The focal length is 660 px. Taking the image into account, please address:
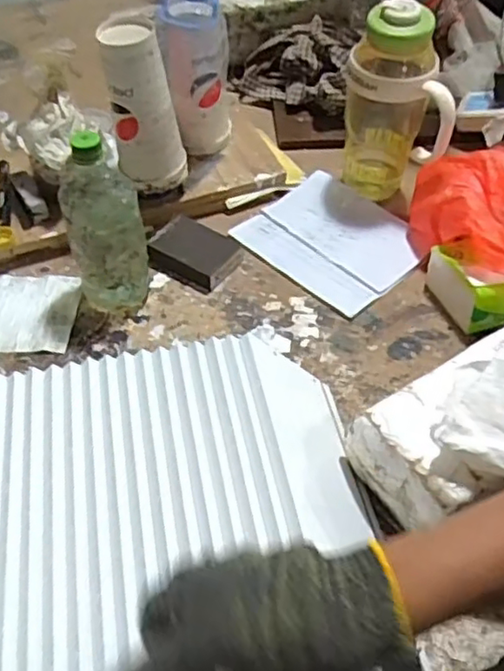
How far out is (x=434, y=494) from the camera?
0.490 meters

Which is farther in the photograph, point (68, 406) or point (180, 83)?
point (180, 83)

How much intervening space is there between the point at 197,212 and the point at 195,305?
157mm

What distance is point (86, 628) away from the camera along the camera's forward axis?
0.435 meters

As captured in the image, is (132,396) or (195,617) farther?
(132,396)

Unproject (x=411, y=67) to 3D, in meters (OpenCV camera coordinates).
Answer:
(0.184, -0.310, 0.777)

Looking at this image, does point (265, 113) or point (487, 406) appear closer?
point (487, 406)

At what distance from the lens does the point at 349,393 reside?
67.4 centimetres

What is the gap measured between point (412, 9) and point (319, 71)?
0.247 m

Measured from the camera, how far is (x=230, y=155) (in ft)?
2.927

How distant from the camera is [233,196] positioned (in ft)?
2.830

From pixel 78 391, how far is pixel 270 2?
0.718 m

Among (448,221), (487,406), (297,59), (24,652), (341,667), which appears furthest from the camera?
(297,59)

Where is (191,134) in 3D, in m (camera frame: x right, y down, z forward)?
(-0.079, -0.262, 0.869)

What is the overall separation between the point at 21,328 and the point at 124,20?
357mm

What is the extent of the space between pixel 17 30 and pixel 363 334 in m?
0.847

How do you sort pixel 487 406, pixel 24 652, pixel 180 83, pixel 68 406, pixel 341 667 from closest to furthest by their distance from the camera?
pixel 341 667 < pixel 24 652 < pixel 487 406 < pixel 68 406 < pixel 180 83

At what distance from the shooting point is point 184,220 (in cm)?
81.2

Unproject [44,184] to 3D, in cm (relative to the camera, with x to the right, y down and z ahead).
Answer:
(-25.5, -18.5, 81.1)

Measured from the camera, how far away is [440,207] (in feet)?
2.455

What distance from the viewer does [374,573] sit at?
0.351 meters

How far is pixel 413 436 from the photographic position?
0.519 meters

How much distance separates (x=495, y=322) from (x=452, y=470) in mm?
281
